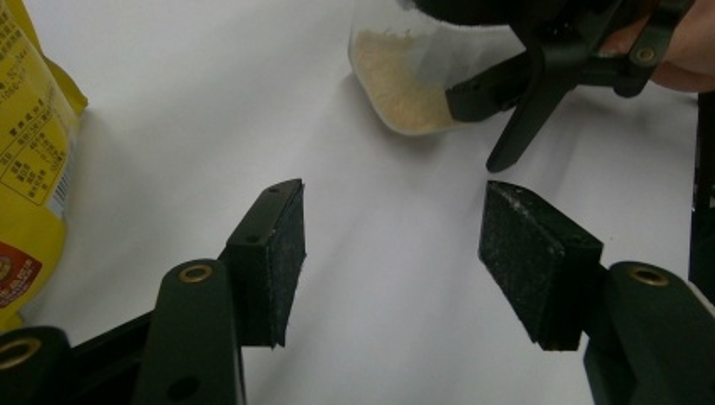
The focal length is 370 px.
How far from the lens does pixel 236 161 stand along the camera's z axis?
0.563 feet

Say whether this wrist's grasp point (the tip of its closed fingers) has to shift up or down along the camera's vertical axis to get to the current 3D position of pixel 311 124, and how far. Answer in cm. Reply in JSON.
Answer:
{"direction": "up", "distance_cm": 4.3}

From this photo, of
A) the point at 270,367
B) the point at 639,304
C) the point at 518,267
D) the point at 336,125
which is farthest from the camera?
the point at 336,125

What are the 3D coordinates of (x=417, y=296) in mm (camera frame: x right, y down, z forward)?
(27, 42, 166)

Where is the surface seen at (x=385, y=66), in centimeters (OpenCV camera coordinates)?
(1.5, -7.1, 19.2)

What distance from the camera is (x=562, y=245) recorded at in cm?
7.1

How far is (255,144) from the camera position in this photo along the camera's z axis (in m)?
0.178

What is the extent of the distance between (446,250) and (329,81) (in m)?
0.113

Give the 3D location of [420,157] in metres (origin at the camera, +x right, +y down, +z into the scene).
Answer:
(0.035, -0.025, 0.201)

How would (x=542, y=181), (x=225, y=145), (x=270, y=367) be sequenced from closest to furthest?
(x=270, y=367), (x=225, y=145), (x=542, y=181)

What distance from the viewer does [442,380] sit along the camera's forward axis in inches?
5.99

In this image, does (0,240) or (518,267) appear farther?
(0,240)

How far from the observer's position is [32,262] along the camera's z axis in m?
0.117

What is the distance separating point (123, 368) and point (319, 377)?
9.1cm

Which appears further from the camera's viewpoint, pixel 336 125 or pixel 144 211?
pixel 336 125

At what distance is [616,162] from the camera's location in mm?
240

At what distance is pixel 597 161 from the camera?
0.776 ft

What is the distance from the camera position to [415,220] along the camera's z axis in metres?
0.183

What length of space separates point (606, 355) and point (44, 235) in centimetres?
16.0

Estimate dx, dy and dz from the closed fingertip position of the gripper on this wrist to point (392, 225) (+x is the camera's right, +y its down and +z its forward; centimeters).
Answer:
(0.7, 0.9, 6.6)

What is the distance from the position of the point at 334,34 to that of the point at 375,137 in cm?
7.8

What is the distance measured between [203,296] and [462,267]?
0.457 feet

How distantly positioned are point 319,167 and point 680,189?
0.245 meters

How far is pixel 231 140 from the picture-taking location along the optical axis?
0.576ft

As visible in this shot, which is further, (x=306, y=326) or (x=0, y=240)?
(x=306, y=326)

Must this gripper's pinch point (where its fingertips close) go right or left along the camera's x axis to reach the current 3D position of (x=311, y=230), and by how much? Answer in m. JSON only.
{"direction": "left", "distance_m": 0.031}

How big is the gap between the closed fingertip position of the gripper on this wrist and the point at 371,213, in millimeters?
67
